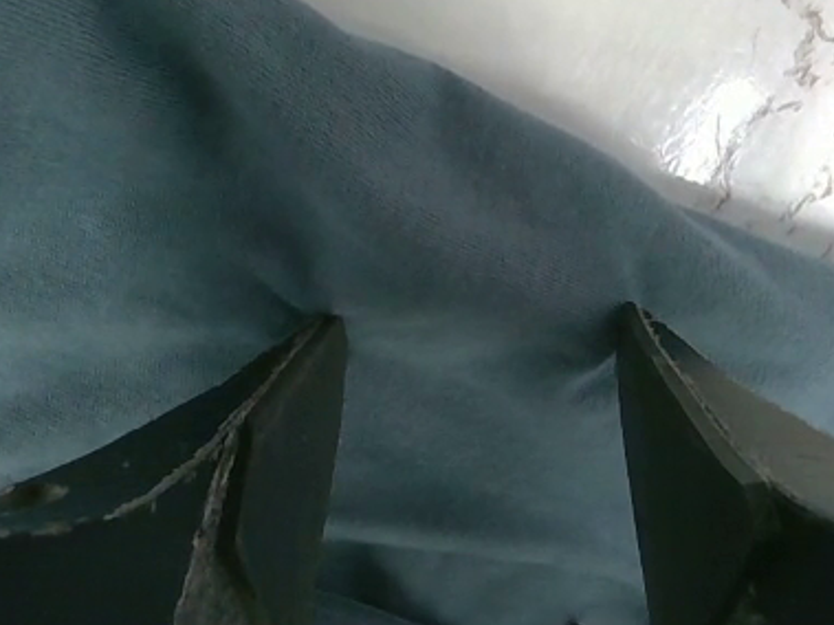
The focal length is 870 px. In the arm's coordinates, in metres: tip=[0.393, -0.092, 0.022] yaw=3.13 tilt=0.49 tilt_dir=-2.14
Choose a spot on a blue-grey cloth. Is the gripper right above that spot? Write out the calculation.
Blue-grey cloth: pixel (80, 163)
Spot straight below the gripper: (476, 329)
Offset right in the picture ≈ -0.056 m
Offset up in the picture ≈ 0.037 m
Picture right, in the arm's axes = (cos(yaw), sin(yaw)) = (cos(3.13), sin(3.13)) = (-1.000, 0.012)
Picture up, in the arm's axes = (-sin(yaw), cos(yaw)) = (-0.012, -1.000)
Move = offset right * picture right + offset up * picture up = -0.056 * (-1.000, 0.012) + 0.037 * (-0.012, -1.000) = (0.056, -0.038) m
New position = tip + move = (0.393, -0.092) + (0.056, -0.038) = (0.449, -0.130) m
Length of the move = sqrt(0.056^2 + (-0.038)^2) = 0.068 m
Lined up (within 0.02 m)? 0.068 >= 0.02, so no
